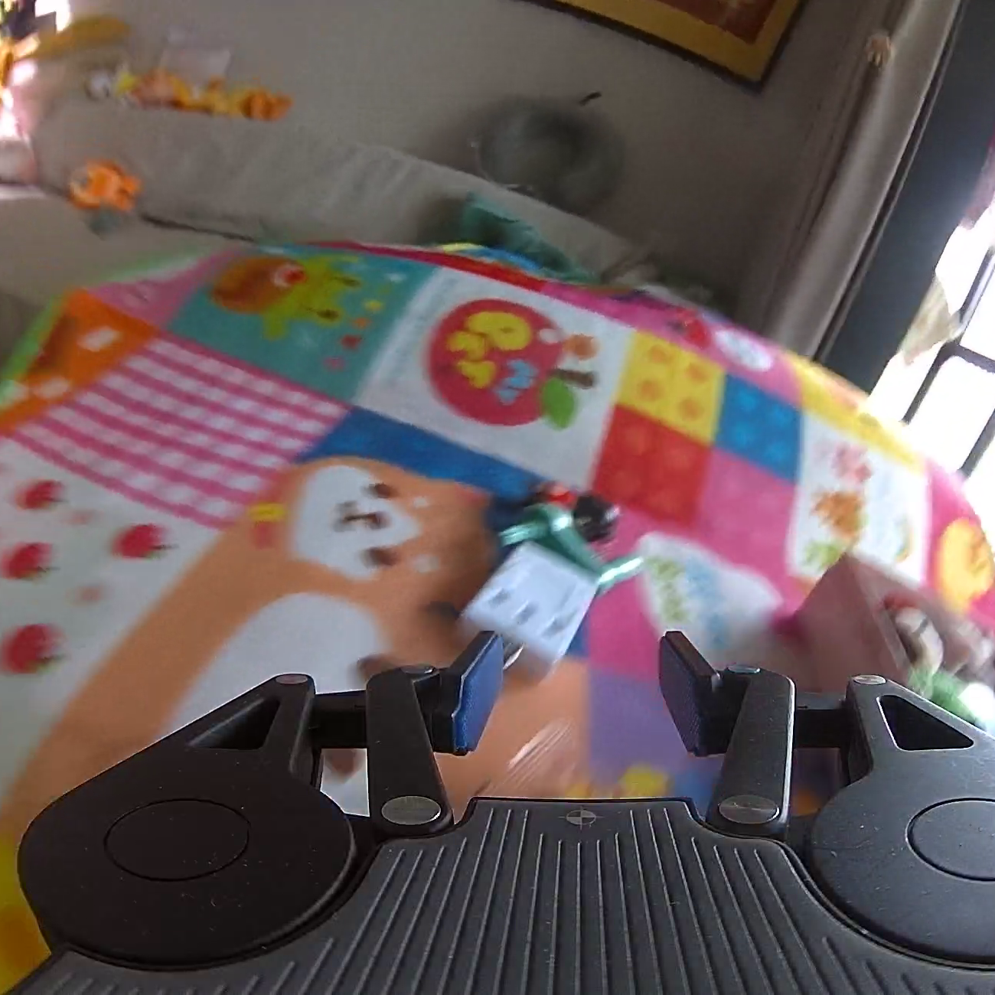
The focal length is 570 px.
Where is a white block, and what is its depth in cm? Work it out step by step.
Pixel: (536, 599)
Edge pixels: (491, 577), (573, 638)
Size in the image = √((573 − 491)² + (638 − 577)²) = 102 px
Actual size ≈ 5.0 cm
Distance from the camera = focal length × actual size / size in the image = 570 × 5.0 / 102 = 27.9 cm
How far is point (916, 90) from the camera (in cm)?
67.7
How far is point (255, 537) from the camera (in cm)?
25.7
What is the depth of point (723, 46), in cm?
102.5
